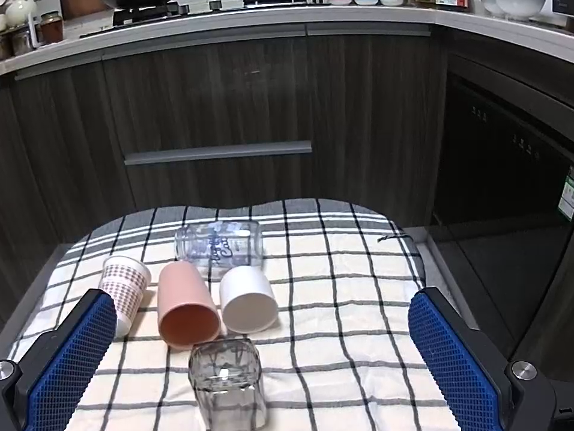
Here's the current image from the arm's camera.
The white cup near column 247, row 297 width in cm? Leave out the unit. 6
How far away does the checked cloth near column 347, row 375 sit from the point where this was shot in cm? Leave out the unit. 36
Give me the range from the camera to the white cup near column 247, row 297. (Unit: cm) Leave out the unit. 41
